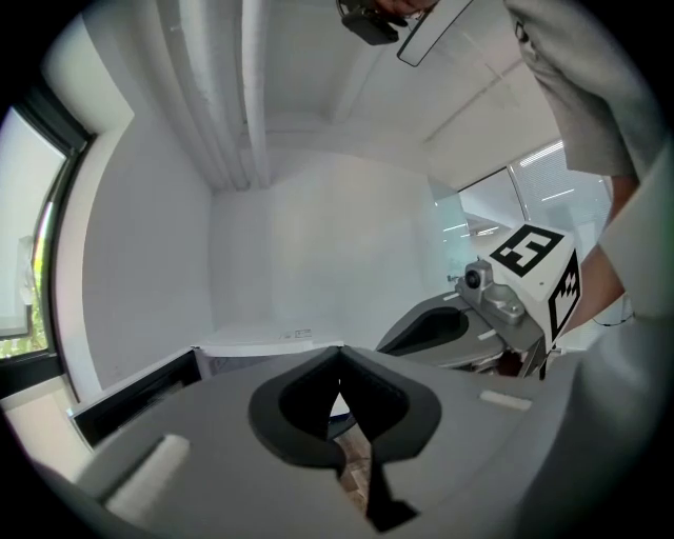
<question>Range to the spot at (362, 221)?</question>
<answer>about 143 cm</answer>
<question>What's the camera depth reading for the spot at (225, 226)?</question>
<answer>about 113 cm</answer>
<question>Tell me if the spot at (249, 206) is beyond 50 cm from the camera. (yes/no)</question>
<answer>yes</answer>
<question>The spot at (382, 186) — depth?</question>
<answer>about 154 cm</answer>
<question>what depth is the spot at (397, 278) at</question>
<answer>about 146 cm</answer>
